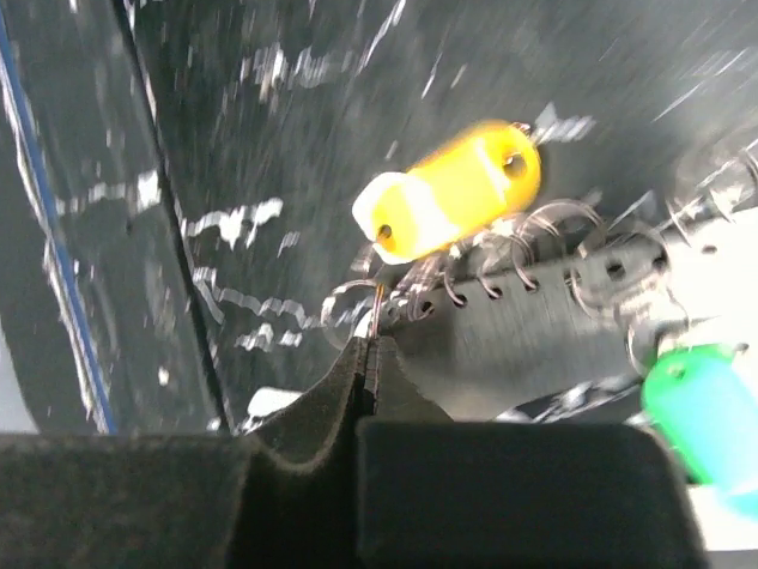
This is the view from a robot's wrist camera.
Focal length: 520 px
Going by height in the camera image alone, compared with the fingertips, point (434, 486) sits lower.
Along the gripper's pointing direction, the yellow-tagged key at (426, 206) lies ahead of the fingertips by 2.0cm.
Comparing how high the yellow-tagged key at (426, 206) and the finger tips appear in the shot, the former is higher.
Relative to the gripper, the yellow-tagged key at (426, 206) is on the right.
